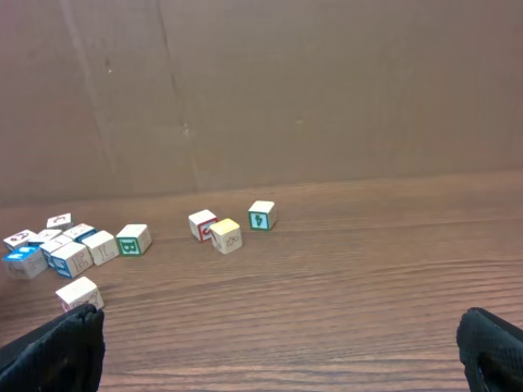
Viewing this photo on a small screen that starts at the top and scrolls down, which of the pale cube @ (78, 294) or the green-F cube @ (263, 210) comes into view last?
The pale cube.
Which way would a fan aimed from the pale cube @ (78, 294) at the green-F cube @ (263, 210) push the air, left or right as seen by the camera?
Right.
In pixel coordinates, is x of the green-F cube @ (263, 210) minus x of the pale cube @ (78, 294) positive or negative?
Positive.
